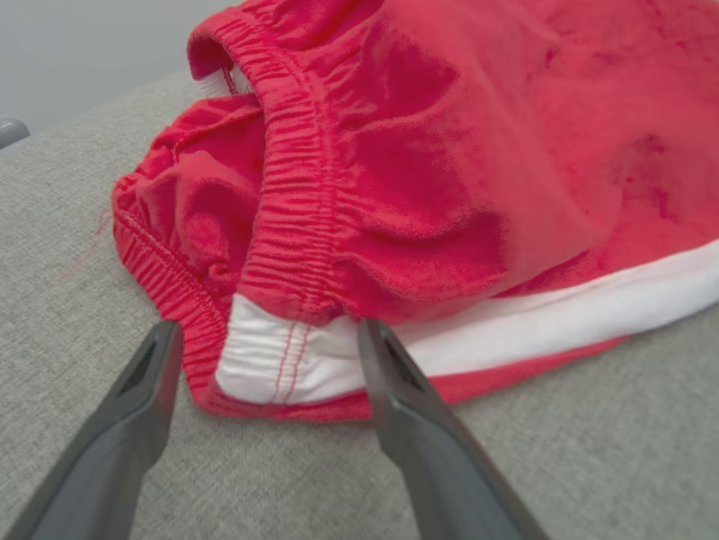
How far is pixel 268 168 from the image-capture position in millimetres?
116

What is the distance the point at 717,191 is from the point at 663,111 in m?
0.04

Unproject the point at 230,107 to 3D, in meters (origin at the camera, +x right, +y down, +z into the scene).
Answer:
(-0.043, -0.055, 0.147)

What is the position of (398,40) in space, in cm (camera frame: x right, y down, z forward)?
(0.9, -5.7, 11.7)

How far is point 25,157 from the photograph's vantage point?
199 mm

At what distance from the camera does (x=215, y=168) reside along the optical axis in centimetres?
12.9

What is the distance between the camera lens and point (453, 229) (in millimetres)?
110

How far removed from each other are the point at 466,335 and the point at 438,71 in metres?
0.07

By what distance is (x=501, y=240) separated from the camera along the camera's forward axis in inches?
4.43

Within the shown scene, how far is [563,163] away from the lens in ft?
0.50

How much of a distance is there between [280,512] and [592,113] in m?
0.16

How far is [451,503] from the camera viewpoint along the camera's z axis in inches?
2.53

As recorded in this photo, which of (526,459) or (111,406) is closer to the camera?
(111,406)

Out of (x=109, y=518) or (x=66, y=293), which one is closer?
(x=109, y=518)

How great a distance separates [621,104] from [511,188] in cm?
9.0

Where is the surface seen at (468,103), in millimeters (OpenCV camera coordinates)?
(25, -39, 111)

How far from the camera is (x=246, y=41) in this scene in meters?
0.14

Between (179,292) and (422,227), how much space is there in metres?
0.07

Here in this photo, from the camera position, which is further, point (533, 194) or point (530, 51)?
point (530, 51)

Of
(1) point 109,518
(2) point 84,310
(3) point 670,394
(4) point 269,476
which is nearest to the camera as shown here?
(1) point 109,518

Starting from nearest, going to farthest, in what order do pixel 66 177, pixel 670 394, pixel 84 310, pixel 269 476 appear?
pixel 269 476 → pixel 84 310 → pixel 670 394 → pixel 66 177

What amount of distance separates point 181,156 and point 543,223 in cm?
10.8

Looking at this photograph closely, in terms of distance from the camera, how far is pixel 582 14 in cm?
17.8
